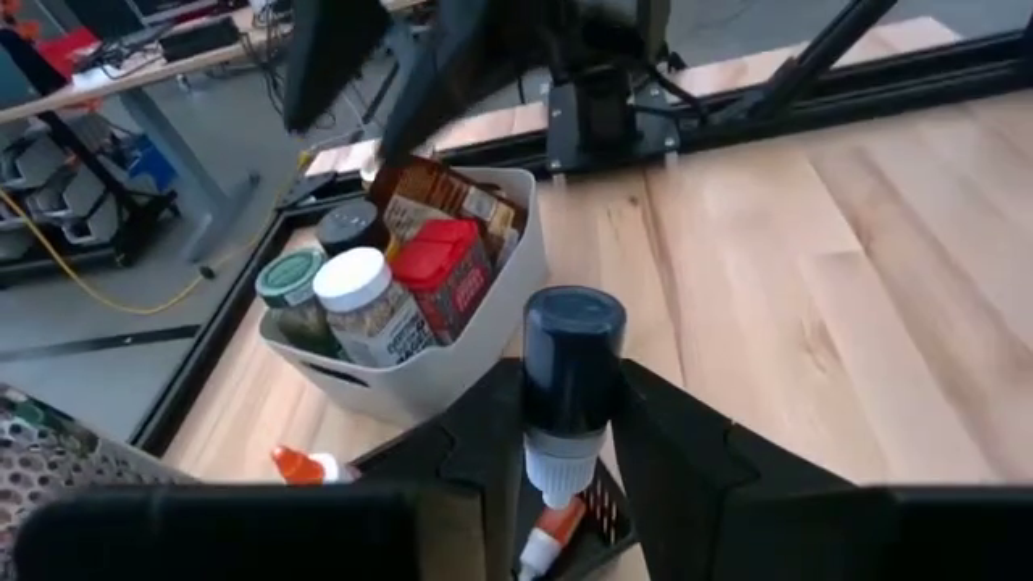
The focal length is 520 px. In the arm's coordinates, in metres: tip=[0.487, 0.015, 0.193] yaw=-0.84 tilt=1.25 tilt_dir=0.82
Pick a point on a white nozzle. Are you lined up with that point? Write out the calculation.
White nozzle: pixel (560, 468)
Where the gripper would land if lowered vertically: (568, 386)
Offset right in the image ≈ -0.005 m
Offset up in the image ≈ -0.016 m
Image right, in the arm's axes = (cos(yaw), sin(yaw)) = (cos(-0.84), sin(-0.84)) = (0.667, -0.745)
Image up, in the arm's axes = (-sin(yaw), cos(yaw)) = (0.745, 0.667)
Move = offset right · image right + offset up · image up = -0.005 · (0.667, -0.745) + (-0.016) · (0.745, 0.667) = (-0.015, -0.007) m
Target = tip + move = (0.487, 0.015) + (-0.015, -0.007) = (0.472, 0.008) m
Distance to move = √((-0.015)² + (-0.007)²) = 0.017 m
Lined up (within 0.02 m)? 0.017 < 0.02, so yes
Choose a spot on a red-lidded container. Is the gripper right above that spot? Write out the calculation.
Red-lidded container: pixel (443, 270)
Where the gripper would land if lowered vertically: (568, 386)
Offset right in the image ≈ -0.087 m
Offset up in the image ≈ 0.196 m
Image right, in the arm's axes = (cos(yaw), sin(yaw)) = (cos(-0.84), sin(-0.84)) = (0.667, -0.745)
Image up, in the arm's axes = (-sin(yaw), cos(yaw)) = (0.745, 0.667)
Move = offset right · image right + offset up · image up = -0.087 · (0.667, -0.745) + 0.196 · (0.745, 0.667) = (0.088, 0.196) m
Target = tip + move = (0.487, 0.015) + (0.088, 0.196) = (0.575, 0.211) m
Distance to move = √(0.088² + 0.196²) = 0.215 m
Lined up (within 0.02 m)? 0.215 ≥ 0.02, so no
